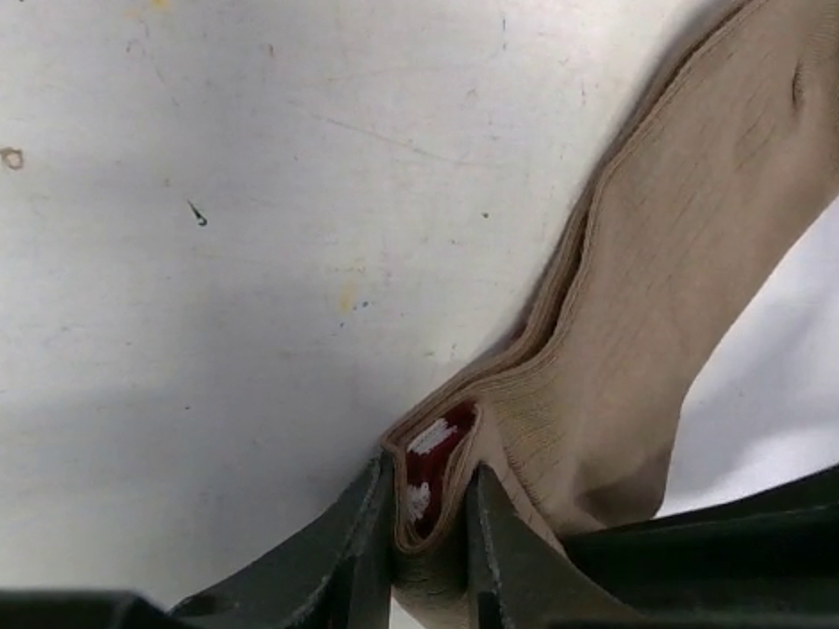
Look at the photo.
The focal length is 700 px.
**Would the tool's pointing direction hit within 4.1 cm of the sock @ (732, 229)? Answer yes or no.**
No.

**Still short of the sock @ (732, 229) after the jaws advance 11 cm straight ahead? Answer yes or no.**
No.

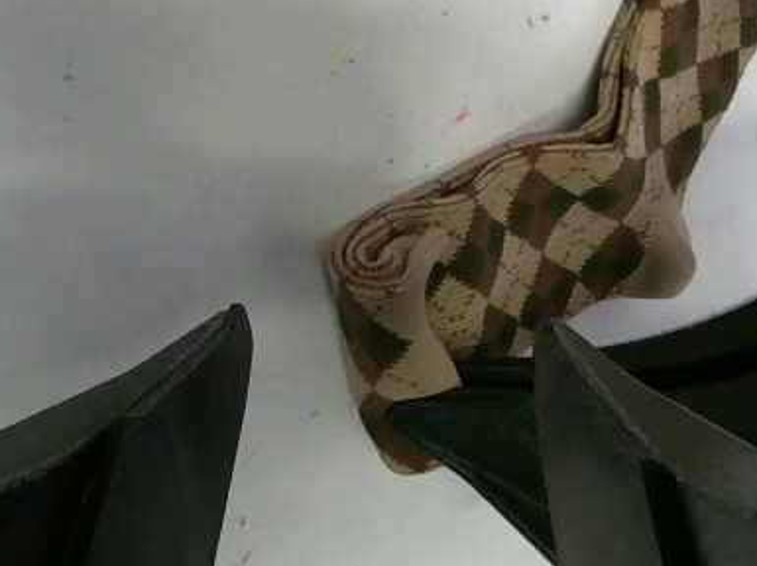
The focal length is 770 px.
**Would the tool's pointing direction hit within 4 cm of the sock @ (641, 138)? Answer yes or no.**
No.

**Still short of the sock @ (641, 138) after the jaws advance 30 cm straight ahead? Answer yes or no.**
No.

